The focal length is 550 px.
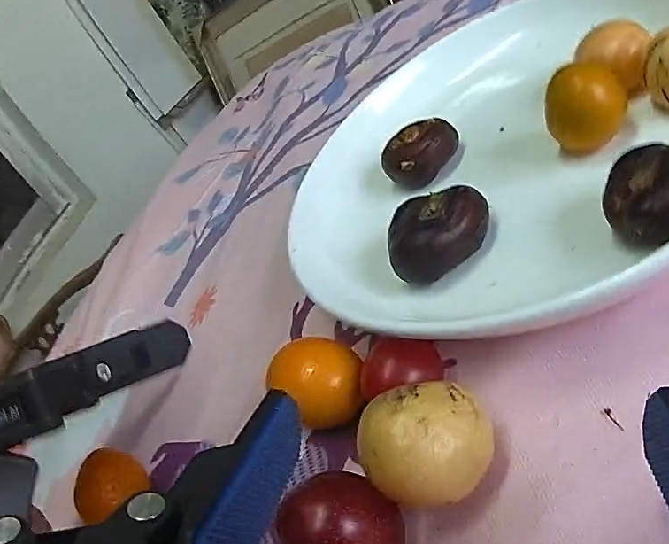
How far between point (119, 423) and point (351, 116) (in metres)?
0.25

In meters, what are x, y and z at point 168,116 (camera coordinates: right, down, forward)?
(-0.504, -0.438, 1.507)

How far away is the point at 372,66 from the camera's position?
1.542ft

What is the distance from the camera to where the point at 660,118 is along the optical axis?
0.649 ft

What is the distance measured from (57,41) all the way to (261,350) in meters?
1.38

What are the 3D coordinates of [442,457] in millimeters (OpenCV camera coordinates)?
(28, 51, 141)

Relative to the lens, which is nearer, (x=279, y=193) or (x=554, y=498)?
(x=554, y=498)

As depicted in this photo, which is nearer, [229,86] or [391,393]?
[391,393]

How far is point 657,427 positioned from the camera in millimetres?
91

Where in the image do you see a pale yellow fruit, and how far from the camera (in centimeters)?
(425, 443), 14.2 centimeters

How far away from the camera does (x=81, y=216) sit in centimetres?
135.2

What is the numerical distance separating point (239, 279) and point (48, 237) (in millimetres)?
1198

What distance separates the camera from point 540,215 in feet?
0.69

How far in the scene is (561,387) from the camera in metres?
0.16

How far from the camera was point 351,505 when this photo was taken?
15.1 cm

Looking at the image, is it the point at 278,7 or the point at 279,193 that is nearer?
the point at 279,193

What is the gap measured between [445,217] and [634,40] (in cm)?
12.5

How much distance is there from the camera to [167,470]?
0.28m
